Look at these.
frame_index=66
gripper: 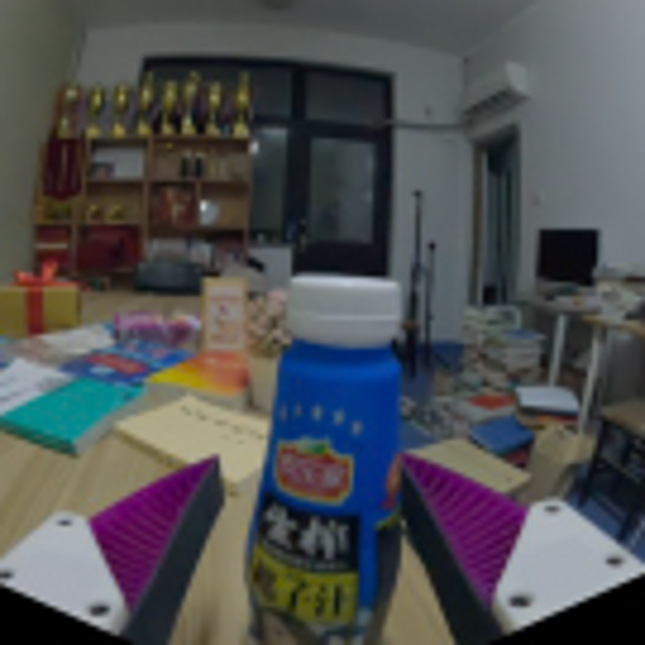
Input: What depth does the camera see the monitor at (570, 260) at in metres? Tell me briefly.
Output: It's 2.28 m away.
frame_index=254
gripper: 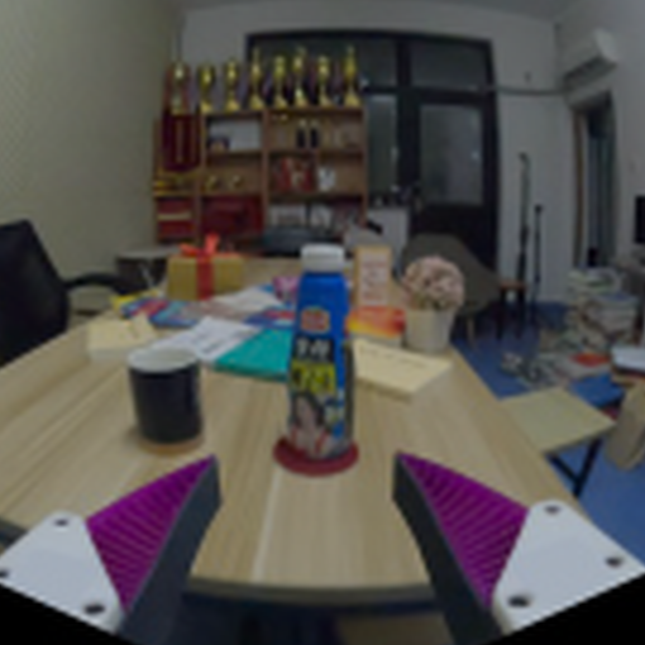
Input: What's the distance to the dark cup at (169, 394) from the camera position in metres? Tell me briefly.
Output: 0.40 m, roughly.
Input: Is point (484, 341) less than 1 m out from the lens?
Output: no
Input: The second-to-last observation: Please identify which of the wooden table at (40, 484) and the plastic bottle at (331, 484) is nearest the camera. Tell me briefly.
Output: Looks like the plastic bottle.
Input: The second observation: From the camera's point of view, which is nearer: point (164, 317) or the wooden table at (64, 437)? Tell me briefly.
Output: The wooden table at (64, 437) is closer.
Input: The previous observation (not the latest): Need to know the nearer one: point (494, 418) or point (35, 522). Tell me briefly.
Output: Going with point (35, 522).
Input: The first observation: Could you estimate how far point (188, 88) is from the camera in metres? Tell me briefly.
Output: Around 2.83 m.
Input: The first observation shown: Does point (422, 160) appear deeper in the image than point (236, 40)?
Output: yes
